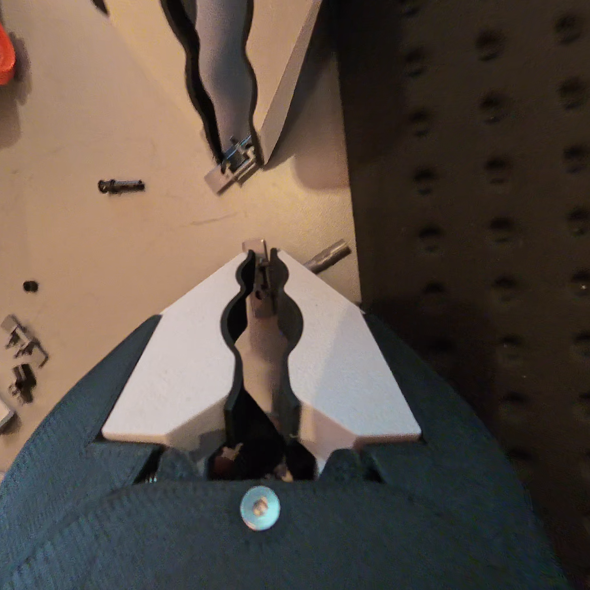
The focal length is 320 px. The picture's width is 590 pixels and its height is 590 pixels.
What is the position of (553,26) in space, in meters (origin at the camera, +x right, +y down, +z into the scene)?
(0.085, -0.090, 0.114)

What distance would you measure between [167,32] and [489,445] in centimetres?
14.3

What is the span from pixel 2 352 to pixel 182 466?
0.22 m

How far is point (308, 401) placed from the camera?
2.80 inches

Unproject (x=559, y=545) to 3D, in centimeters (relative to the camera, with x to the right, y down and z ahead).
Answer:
(9.6, 9.3, 13.2)

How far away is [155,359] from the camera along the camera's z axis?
0.08 m

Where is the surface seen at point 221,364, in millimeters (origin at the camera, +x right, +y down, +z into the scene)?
(-19, 17, 78)

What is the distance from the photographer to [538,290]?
0.12m

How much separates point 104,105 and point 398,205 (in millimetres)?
163

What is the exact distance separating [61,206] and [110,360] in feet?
0.49

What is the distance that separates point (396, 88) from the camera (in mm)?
122

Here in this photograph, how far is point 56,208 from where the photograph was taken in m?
0.17

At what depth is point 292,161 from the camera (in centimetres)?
15.0

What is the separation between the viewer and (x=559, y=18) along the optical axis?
11.4 cm

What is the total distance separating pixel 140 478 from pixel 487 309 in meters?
0.12

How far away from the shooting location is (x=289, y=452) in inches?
6.46

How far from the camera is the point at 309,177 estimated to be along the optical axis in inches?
5.92
